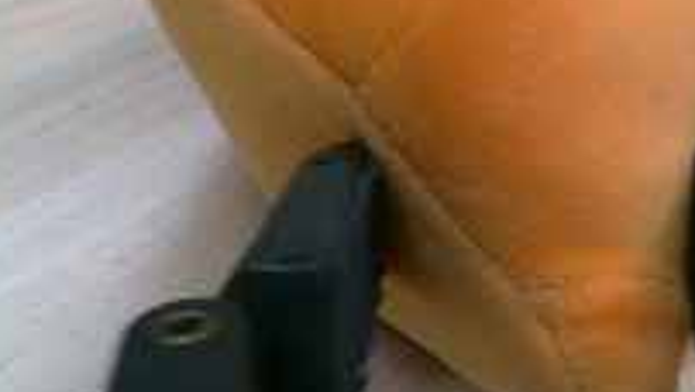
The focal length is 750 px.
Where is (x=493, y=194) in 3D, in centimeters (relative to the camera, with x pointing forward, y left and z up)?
(8.7, -1.7, 0.0)

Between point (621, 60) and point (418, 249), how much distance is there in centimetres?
3.5

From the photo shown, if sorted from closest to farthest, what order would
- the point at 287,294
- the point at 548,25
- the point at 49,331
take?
the point at 287,294 < the point at 548,25 < the point at 49,331

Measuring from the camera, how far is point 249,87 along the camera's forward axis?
103 millimetres

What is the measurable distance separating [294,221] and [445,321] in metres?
0.033

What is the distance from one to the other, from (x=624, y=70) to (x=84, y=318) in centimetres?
10.6

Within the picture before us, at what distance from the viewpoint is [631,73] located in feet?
0.271

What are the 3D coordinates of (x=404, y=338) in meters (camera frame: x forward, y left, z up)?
(0.151, -0.012, -0.029)

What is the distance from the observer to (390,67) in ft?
0.288

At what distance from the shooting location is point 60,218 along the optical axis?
0.155 m

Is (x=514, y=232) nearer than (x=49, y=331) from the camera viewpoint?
Yes

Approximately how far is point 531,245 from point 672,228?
18 millimetres

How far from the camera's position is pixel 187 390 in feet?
0.209

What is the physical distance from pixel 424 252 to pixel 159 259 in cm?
7.2

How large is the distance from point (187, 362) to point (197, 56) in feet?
0.173

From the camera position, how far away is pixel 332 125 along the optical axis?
97 mm

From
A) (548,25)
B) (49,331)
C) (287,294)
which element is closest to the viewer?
(287,294)

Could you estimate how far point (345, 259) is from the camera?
0.254 feet

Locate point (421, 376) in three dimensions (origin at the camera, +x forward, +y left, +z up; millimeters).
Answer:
(148, -15, -35)

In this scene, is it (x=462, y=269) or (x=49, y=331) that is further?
(x=49, y=331)

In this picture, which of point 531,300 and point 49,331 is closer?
point 531,300

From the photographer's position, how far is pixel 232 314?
0.238ft

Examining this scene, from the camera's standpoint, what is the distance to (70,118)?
168 millimetres
